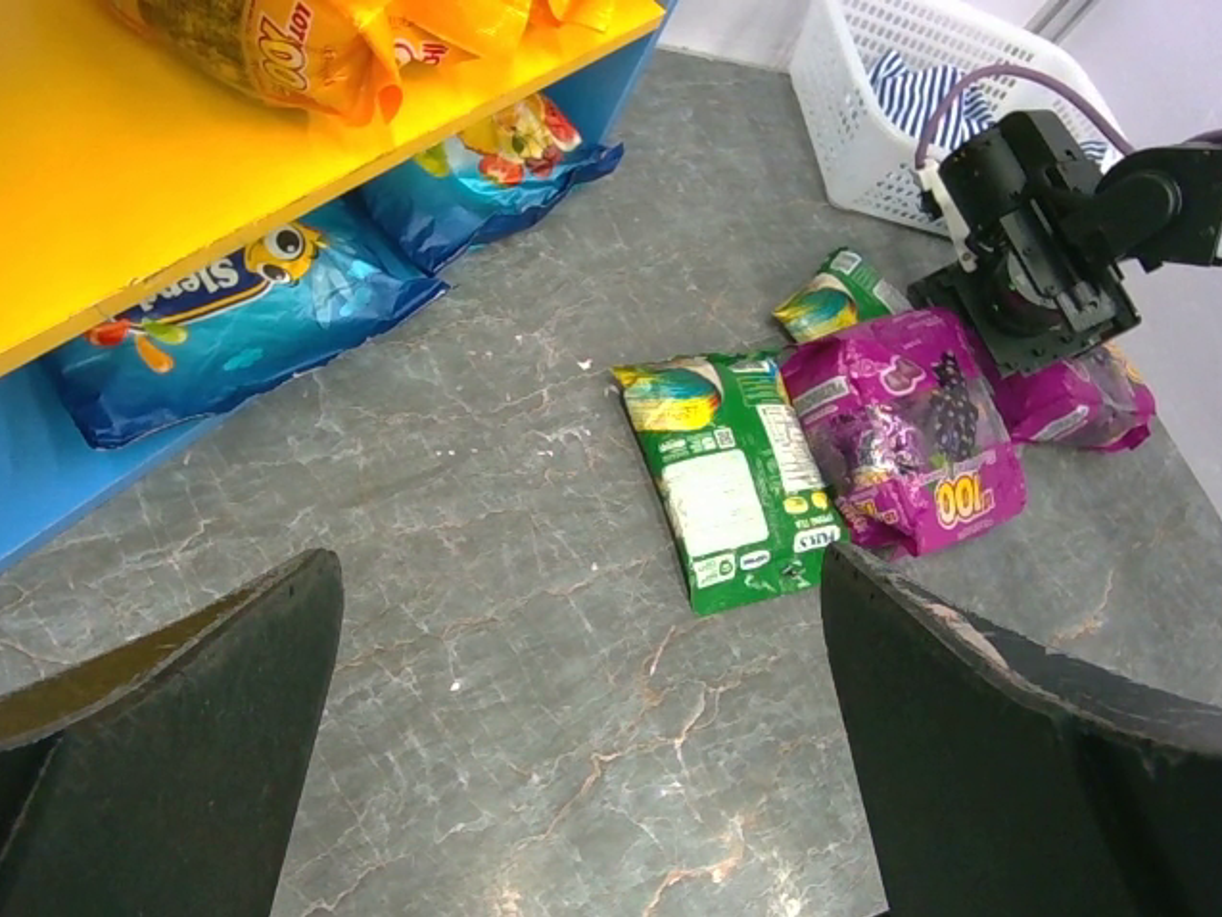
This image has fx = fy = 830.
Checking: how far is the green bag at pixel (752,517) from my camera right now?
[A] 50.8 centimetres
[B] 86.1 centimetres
A

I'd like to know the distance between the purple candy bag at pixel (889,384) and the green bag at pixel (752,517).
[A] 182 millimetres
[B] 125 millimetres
B

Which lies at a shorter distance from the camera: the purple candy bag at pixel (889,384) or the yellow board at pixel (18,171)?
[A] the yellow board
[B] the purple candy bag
A

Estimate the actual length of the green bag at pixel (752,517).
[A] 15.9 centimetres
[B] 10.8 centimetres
A

